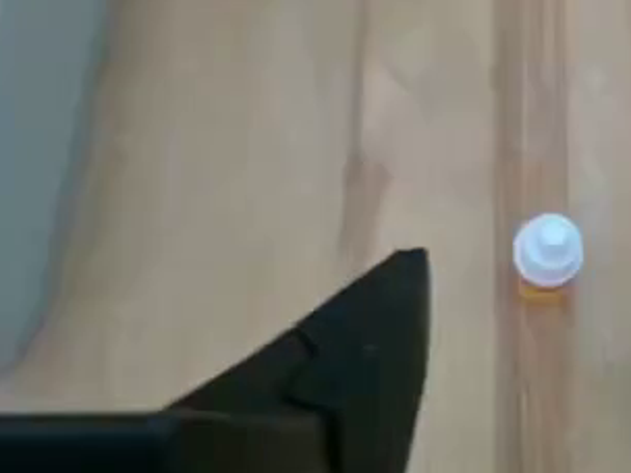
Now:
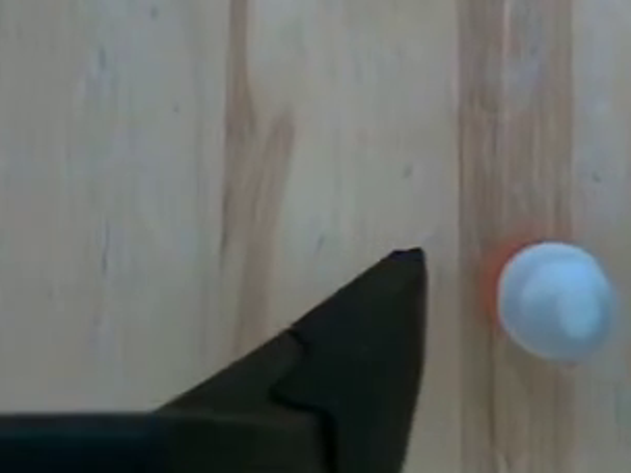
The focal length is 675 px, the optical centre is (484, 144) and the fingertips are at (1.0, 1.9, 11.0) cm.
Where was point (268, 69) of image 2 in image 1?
[373, 144]
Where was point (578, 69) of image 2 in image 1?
[572, 135]
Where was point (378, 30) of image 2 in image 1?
[443, 116]
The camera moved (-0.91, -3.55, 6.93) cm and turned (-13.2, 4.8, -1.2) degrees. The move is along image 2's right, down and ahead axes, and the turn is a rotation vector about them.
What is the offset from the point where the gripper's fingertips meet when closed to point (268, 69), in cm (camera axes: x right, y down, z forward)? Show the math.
Match in image 1: (373, 144)
Lens distortion: small
With the camera's turn undone = (373, 144) rotated by (13.2, -4.8, 1.2) degrees = (311, -19)
Parallax in y = -19 - 69 = -88 px
Pixels from centre = -19 - 144 = -163 px
Depth = (focal length * move down - pixels from centre * move ahead) / parallax = (675 * (-3.55) - (-163) * 6.93) / (-88) = (-2396.25 - (-1129.59)) / (-88) = -1266.66 / (-88) = 14.4 cm
Right of the camera = (x - centre x) * depth / focal length = (268 - 484) * 14.4 / 675 = -4.6 cm
Down from the camera = (y - centre y) * depth / focal length = (69 - 144) * 14.4 / 675 = -1.6 cm
Offset = (right, down, depth) - fingertips = (-4.6, -1.6, 14.4) - (1.0, 1.9, 11.0) = (-5.6, -3.5, 3.4) cm
Would the fingertips close on that exact spot? no
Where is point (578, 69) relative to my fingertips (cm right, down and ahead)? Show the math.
Match in image 1: (572, 135)
Lens distortion: small
With the camera's turn undone = (572, 135) rotated by (13.2, -4.8, 1.2) degrees = (518, -22)
Parallax in y = -22 - 69 = -91 px
Pixels from centre = -22 - 144 = -166 px
Depth = (focal length * move down - pixels from centre * move ahead) / parallax = (675 * (-3.55) - (-166) * 6.93) / (-91) = (-2396.25 - (-1150.38)) / (-91) = -1245.87 / (-91) = 13.7 cm
Right of the camera = (x - centre x) * depth / focal length = (578 - 484) * 13.7 / 675 = 1.9 cm
Down from the camera = (y - centre y) * depth / focal length = (69 - 144) * 13.7 / 675 = -1.5 cm
Offset = (right, down, depth) - fingertips = (1.9, -1.5, 13.7) - (1.0, 1.9, 11.0) = (0.9, -3.4, 2.7) cm
Would the fingertips close on that exact spot? no
